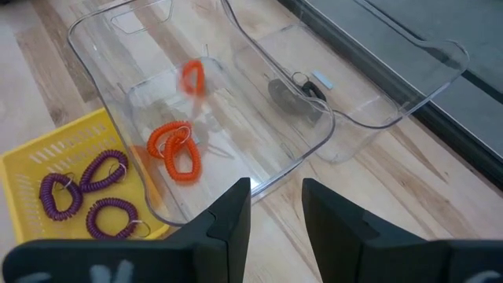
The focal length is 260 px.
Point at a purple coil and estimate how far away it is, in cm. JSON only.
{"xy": [111, 201], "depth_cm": 27.4}
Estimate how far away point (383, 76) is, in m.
0.361
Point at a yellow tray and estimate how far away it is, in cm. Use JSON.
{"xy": [60, 152], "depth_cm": 27.4}
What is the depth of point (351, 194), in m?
0.297
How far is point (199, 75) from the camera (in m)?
0.370
